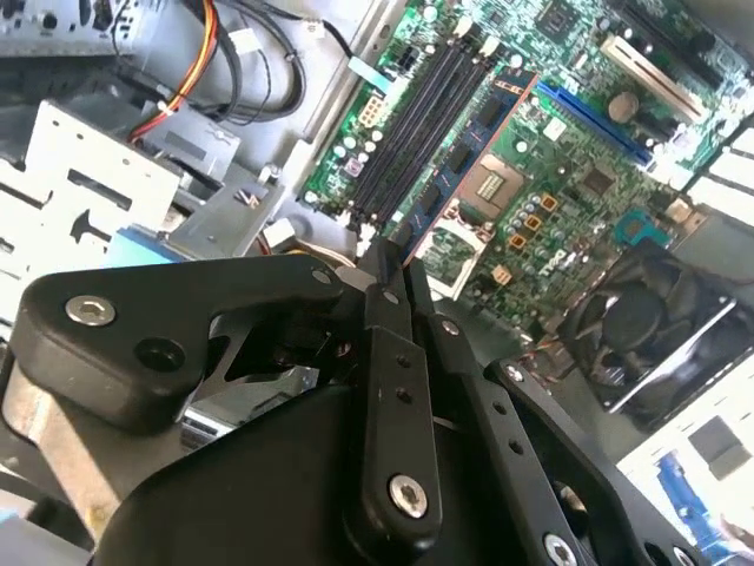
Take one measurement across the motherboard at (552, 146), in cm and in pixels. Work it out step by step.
True span ~ 23.8 cm
Edge pixels: (389, 44), (667, 218)
Span in pixels = sqrt((667 - 389)**2 + (218 - 44)**2) = 328 px
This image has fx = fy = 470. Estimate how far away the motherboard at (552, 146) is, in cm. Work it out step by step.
Depth = focal length * true span / span in pixels = 470 * 23.8 / 328 = 34.1 cm
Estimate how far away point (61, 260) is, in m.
0.225
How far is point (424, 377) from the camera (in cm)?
9.0
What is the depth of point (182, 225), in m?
0.241
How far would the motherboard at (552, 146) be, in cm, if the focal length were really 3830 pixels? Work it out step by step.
Depth = focal length * true span / span in pixels = 3830 * 23.8 / 328 = 277.9 cm
